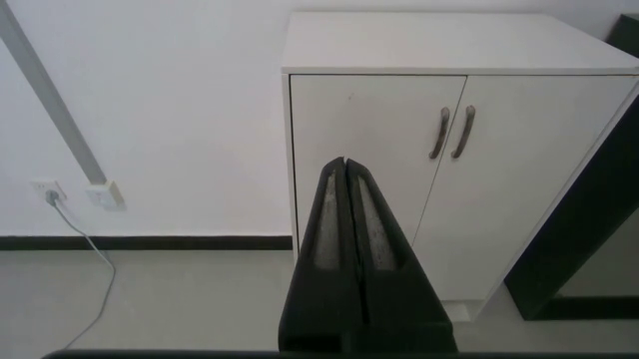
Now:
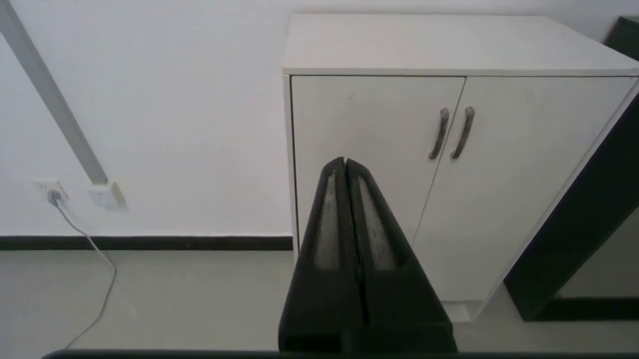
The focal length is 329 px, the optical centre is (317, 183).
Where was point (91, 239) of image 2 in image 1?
[90, 239]
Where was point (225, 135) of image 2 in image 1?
[224, 134]
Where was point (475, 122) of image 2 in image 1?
[476, 121]
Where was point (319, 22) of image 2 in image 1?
[318, 21]
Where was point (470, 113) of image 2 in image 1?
[471, 112]
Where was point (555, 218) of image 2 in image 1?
[556, 218]
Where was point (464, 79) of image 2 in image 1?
[465, 78]
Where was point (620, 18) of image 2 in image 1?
[622, 16]
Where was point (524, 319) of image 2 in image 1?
[524, 318]
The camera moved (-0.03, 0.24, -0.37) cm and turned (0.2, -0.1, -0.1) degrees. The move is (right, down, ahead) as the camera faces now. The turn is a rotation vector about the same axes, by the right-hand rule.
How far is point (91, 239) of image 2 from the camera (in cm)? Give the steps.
Same point in image 1: (90, 239)
Lens distortion: small
With the camera's turn undone = (90, 239) rotated by (-0.2, 0.1, 0.1) degrees = (91, 240)
Parallax in y = 240 - 239 = 1 px, too small to triangulate
Depth by eye: about 99.1 cm
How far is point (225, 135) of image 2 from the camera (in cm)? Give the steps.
Same point in image 1: (224, 134)
Lens distortion: small
With the camera's turn undone = (224, 134) rotated by (-0.2, 0.1, 0.1) degrees = (225, 135)
Parallax in x = 225 - 225 = 0 px, too small to triangulate
Depth by eye: about 75.6 cm
